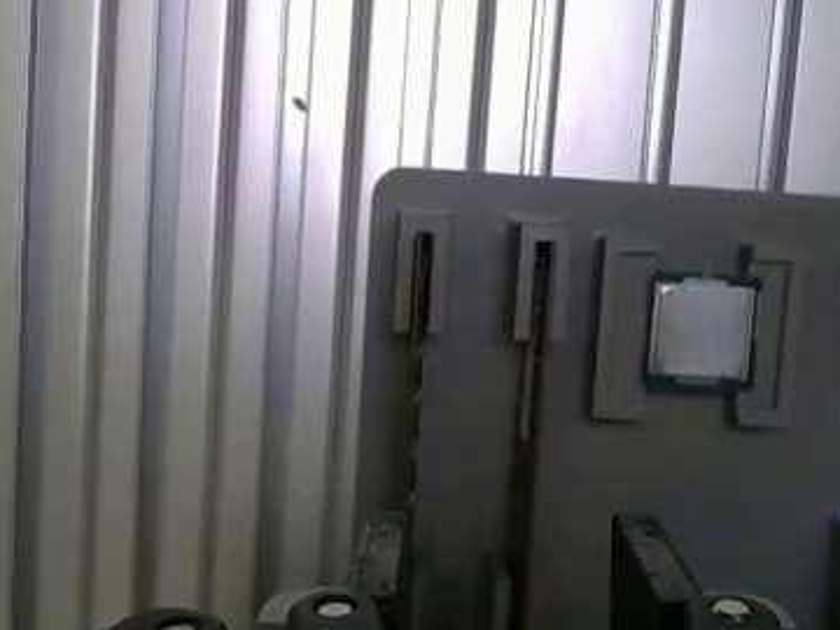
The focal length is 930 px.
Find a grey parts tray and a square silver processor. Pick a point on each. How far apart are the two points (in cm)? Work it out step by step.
Grey parts tray: pixel (750, 465), depth: about 30.5 cm
Square silver processor: pixel (703, 313), depth: about 28.9 cm
Gap across the image: about 5.5 cm
Depth gap = 30.5 - 28.9 = 1.6 cm
Total distance = sqrt(gap across the image^2 + depth gap^2) = sqrt(5.5^2 + 1.6^2) = 5.7 cm
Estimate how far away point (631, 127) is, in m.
0.301
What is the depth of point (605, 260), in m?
0.288
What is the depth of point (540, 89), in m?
0.299
